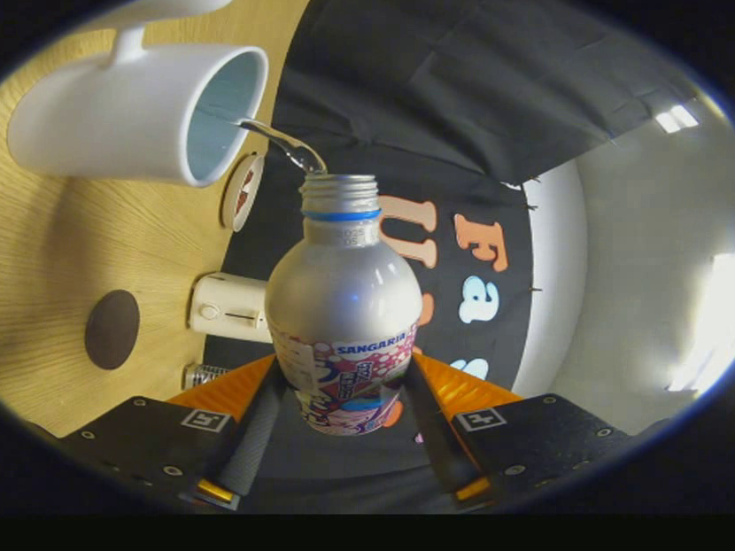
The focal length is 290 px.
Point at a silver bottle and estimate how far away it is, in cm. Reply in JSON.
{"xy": [343, 289], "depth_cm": 9.6}
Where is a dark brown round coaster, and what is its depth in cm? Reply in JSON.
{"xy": [114, 317], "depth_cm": 18.3}
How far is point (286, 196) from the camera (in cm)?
83.6
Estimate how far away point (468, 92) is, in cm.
70.1
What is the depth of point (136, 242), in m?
0.21
